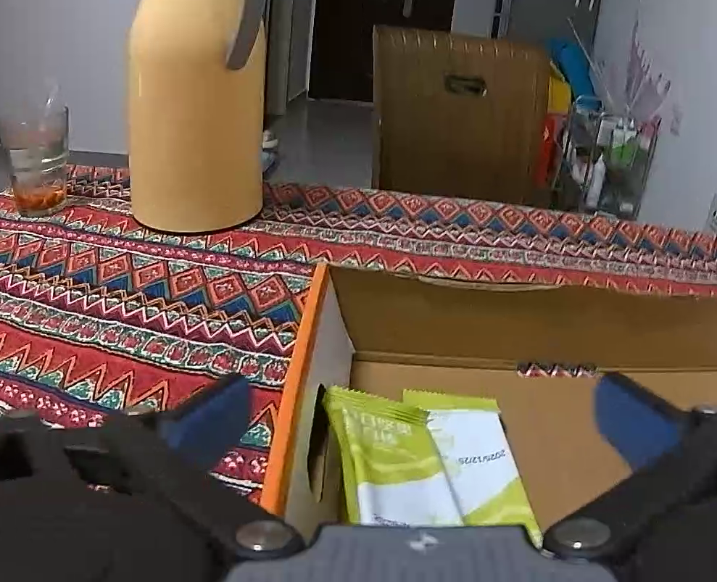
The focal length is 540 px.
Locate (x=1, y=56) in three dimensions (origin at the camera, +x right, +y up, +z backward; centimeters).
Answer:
(-215.6, 129.2, -246.2)

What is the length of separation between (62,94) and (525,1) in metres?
2.597

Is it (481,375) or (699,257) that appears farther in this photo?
(699,257)

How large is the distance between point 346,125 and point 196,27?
3543 millimetres

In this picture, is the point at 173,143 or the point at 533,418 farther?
the point at 173,143

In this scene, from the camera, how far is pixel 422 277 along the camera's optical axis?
0.321 metres

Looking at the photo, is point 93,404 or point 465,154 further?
point 465,154

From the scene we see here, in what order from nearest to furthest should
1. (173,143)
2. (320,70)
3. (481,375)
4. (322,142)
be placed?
(481,375), (173,143), (322,142), (320,70)

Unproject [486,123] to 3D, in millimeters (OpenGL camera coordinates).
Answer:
(262, 346, -1062)

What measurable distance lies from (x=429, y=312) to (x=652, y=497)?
268 millimetres

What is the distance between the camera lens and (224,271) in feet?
1.449

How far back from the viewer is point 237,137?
47.6 cm

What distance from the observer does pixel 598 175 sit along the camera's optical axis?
1882 mm

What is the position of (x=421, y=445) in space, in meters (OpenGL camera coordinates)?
(0.029, -0.074, -0.250)

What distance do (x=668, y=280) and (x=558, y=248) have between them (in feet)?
0.395

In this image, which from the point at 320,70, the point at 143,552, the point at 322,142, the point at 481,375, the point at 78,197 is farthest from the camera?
the point at 320,70

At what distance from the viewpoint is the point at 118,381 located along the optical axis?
12.40 inches

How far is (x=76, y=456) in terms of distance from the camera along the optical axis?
8.7cm

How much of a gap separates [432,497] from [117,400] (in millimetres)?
194

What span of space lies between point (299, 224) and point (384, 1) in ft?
14.167

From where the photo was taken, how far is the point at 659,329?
12.99 inches

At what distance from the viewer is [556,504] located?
9.99 inches

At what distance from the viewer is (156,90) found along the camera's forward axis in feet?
1.423
